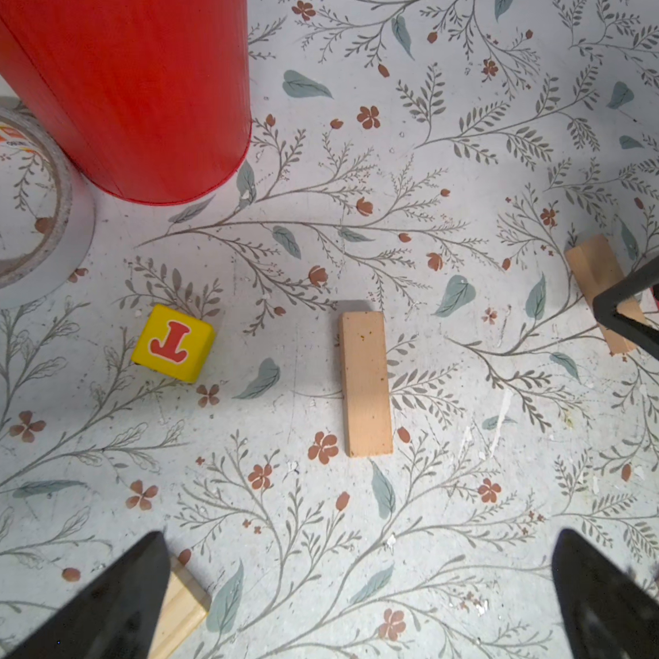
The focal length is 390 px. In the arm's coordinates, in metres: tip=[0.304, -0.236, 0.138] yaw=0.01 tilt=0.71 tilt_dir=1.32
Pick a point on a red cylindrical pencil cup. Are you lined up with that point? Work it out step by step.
Red cylindrical pencil cup: pixel (118, 88)
Where the gripper would land, going straight down: (307, 482)
Error right in the picture ≈ -0.082 m
Error up in the picture ≈ 0.143 m
Picture right, in the arm's axes = (cos(yaw), sin(yaw)) = (cos(0.01), sin(0.01)) = (1.000, 0.010)
Picture up, in the arm's axes = (-sin(yaw), cos(yaw)) = (-0.010, 1.000)
Move = error right × picture right + error up × picture up = -0.082 × (1.000, 0.010) + 0.143 × (-0.010, 1.000) = (-0.083, 0.142) m
Target = tip + move = (0.304, -0.236) + (-0.083, 0.142) = (0.221, -0.094) m
Length of the move = √((-0.083)² + 0.142²) = 0.164 m
Lined up (within 0.02 m)? 0.164 ≥ 0.02, so no
